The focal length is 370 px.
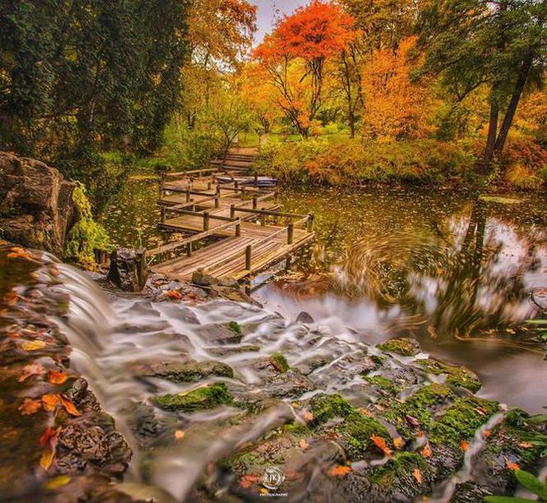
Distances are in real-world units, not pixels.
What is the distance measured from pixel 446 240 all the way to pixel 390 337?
8203mm

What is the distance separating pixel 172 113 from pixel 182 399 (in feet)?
32.4

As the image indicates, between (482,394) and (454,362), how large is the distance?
1.05m

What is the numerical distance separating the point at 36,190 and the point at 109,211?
10119 millimetres

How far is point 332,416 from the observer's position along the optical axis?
442 centimetres

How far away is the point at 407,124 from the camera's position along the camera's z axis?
1008 inches

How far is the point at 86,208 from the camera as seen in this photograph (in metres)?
8.58

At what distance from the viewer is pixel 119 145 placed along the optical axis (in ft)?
32.4

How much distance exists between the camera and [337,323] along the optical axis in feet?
28.7

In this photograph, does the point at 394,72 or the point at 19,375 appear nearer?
the point at 19,375

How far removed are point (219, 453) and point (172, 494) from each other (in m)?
0.57

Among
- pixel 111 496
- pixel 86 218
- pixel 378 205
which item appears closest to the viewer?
pixel 111 496

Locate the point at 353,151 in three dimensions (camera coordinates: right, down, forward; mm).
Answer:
(5508, -6864, 25250)

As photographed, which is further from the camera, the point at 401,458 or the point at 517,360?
the point at 517,360

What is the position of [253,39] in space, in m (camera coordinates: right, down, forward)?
(-1.60, -16.71, 29.12)

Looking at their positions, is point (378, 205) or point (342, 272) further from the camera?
point (378, 205)

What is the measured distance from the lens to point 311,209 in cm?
1934

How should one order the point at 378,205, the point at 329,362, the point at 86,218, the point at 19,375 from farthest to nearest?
the point at 378,205
the point at 86,218
the point at 329,362
the point at 19,375

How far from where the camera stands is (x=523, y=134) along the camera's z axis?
2842 centimetres

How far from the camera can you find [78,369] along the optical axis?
12.4 feet

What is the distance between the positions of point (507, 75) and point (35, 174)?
2432 centimetres

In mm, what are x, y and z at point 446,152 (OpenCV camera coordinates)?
(11989, -6896, 25578)

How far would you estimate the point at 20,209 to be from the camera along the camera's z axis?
626 cm
